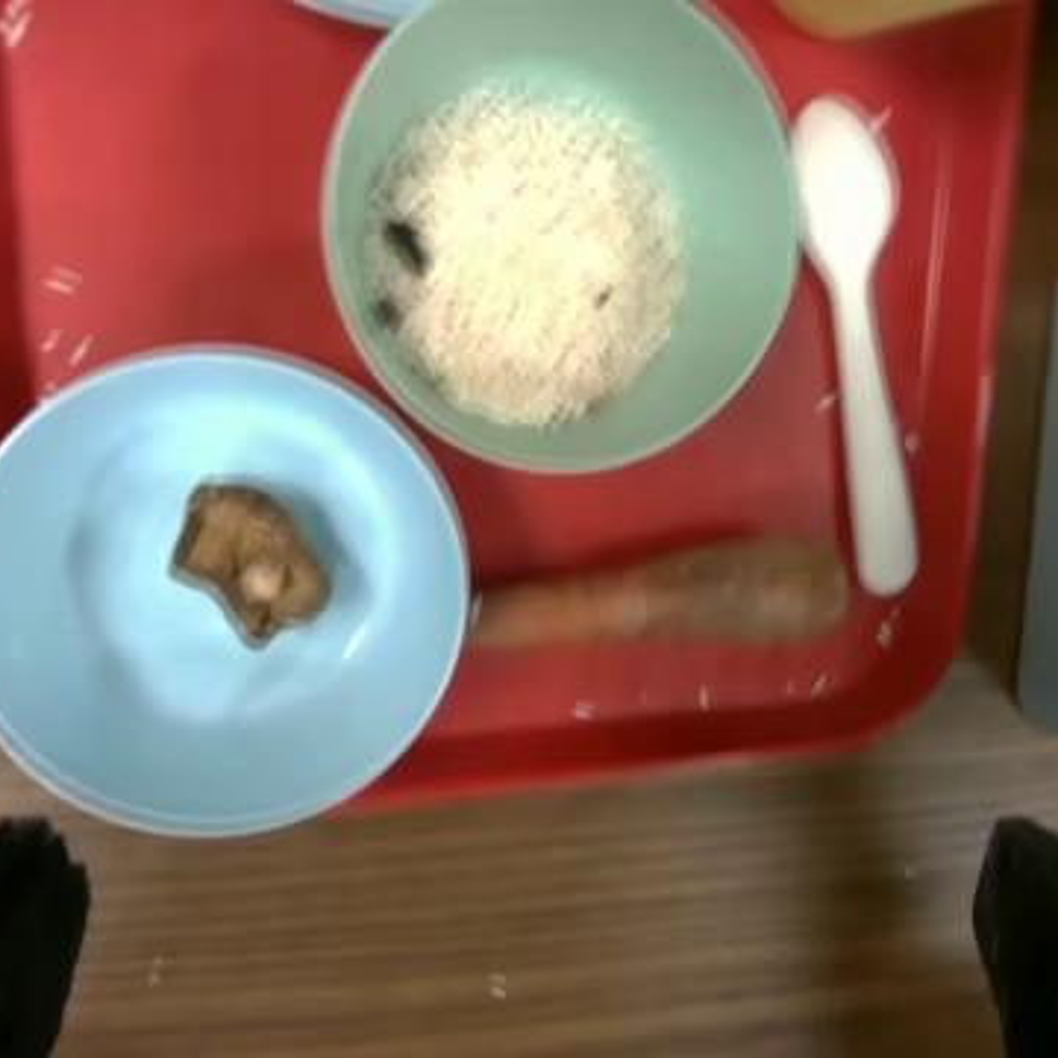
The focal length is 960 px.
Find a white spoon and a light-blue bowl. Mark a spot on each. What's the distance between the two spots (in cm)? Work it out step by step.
White spoon: at (844, 166), depth ≈ 28.6 cm
Light-blue bowl: at (198, 736), depth ≈ 26.0 cm
Offset across the image ≈ 24.9 cm
Depth offset = 28.6 - 26.0 = 2.6 cm
Distance = √(offset across the image² + depth offset²) = √(24.9² + 2.6²) = 25.0 cm
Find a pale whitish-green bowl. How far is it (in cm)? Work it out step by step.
Position in the image: (636, 54)
Opposite edges: (324, 236), (797, 236)
Size in pixels = 797 - 324 = 473 px
Physical size ≈ 11.9 cm
Distance = focal length · physical size / size in pixels = 960 · 11.9 / 473 = 24.2 cm
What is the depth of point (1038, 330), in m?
0.325
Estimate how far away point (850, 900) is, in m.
0.355
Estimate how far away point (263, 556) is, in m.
0.249
